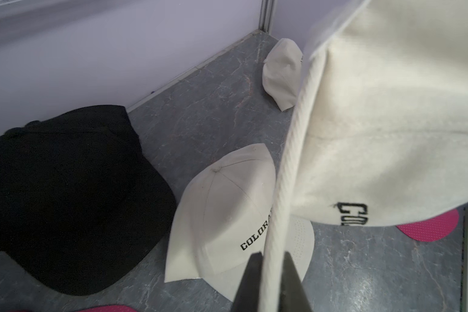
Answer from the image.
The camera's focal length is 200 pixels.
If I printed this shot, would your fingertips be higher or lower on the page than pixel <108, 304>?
The fingertips are higher in the shot.
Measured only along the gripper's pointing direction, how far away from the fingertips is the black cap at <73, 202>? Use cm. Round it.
14cm more.
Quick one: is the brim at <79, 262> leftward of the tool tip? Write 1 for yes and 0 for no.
1
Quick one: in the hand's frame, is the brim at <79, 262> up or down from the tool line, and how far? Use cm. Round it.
You'd move 16cm down.
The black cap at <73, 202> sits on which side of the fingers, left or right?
Looks like left.
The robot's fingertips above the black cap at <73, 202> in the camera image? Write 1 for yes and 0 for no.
0.
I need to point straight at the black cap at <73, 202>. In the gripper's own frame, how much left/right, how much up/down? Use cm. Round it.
Shift 24cm left and 8cm down.
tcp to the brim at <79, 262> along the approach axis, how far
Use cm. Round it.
11cm forward.
